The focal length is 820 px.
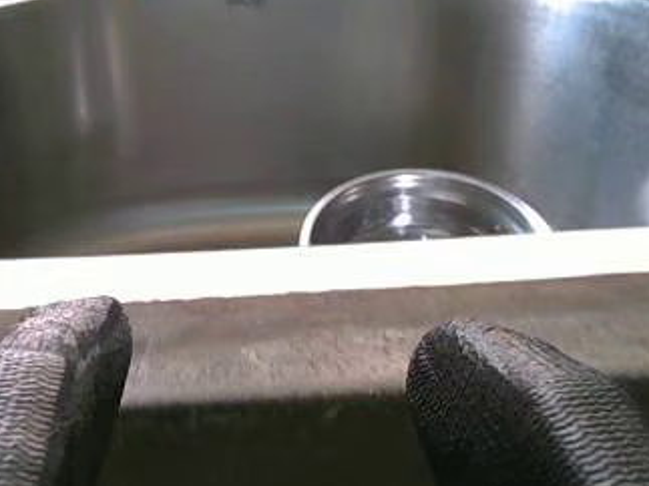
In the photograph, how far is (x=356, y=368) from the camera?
15.5cm

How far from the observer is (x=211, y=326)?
167mm

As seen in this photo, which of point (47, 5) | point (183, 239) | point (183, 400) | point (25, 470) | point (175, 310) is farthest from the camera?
point (183, 239)

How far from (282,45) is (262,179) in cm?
10.7

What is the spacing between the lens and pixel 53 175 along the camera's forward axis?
1.894 feet

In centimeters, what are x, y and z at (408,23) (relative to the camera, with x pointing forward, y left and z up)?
(61.4, -6.0, 16.2)

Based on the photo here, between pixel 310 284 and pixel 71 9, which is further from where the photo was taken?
pixel 71 9

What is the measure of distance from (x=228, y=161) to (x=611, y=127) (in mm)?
280

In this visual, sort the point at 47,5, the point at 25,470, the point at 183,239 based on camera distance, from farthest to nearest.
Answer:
the point at 183,239 → the point at 47,5 → the point at 25,470

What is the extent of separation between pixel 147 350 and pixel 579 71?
17.80 inches

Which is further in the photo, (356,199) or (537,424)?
(356,199)

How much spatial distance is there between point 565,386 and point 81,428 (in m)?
0.045

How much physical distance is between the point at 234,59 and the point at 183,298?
1.535ft

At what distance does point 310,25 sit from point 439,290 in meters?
0.471

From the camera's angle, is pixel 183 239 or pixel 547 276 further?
pixel 183 239

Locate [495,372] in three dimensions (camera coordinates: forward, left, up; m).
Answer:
(0.085, -0.017, -0.013)

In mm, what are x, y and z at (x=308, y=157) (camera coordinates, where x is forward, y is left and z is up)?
(656, 14, 68)

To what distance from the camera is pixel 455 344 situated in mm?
97

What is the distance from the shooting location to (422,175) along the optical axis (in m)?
0.580

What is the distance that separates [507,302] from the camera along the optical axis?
176 millimetres

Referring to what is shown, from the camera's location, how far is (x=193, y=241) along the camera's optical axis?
62.8 cm

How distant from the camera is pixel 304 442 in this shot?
0.152m

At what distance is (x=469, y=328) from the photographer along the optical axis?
0.099 meters
